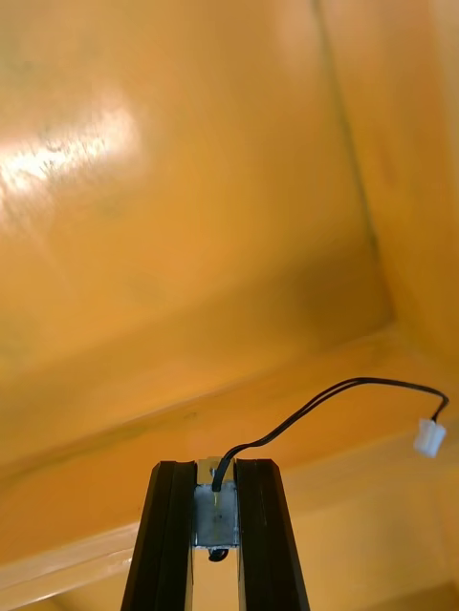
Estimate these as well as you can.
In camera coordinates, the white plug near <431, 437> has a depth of 15.6 centimeters.
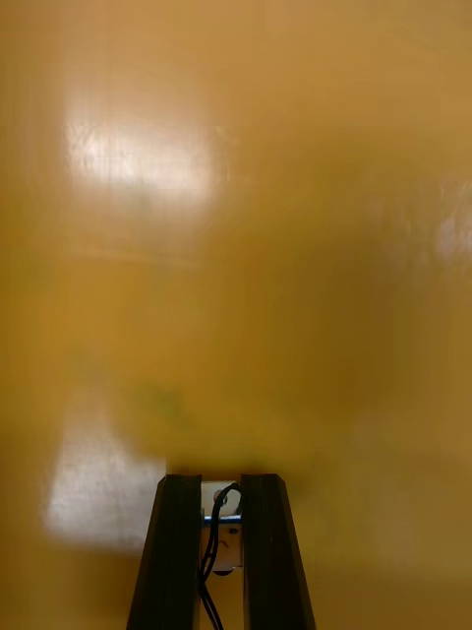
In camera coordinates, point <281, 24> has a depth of 7.7 centimeters.
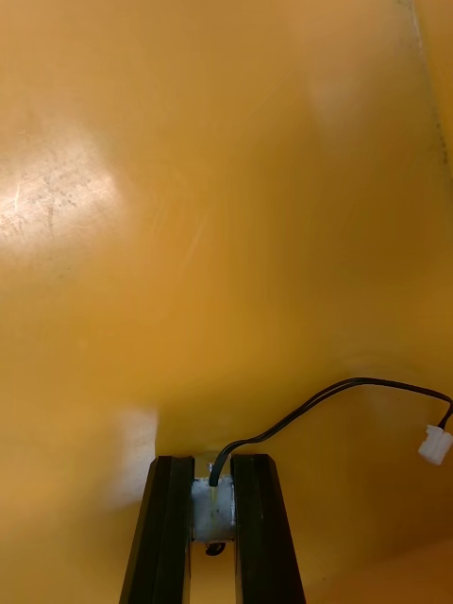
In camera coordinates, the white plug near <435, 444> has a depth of 9.7 centimeters.
